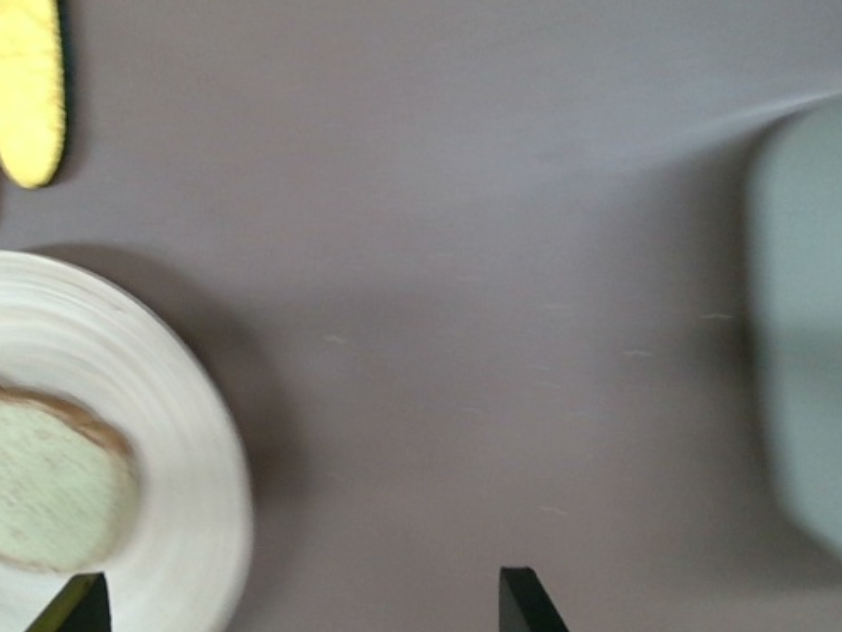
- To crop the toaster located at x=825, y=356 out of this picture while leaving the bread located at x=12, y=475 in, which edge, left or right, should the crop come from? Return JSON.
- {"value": "right"}
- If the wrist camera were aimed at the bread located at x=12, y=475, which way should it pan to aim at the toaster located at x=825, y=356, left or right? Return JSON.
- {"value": "right"}
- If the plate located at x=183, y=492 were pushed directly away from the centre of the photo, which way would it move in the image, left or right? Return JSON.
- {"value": "left"}
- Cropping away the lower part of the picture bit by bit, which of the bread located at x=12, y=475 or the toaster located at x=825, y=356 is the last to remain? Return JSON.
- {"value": "the toaster"}
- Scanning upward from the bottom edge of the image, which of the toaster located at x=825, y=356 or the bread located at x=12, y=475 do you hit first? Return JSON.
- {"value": "the bread"}
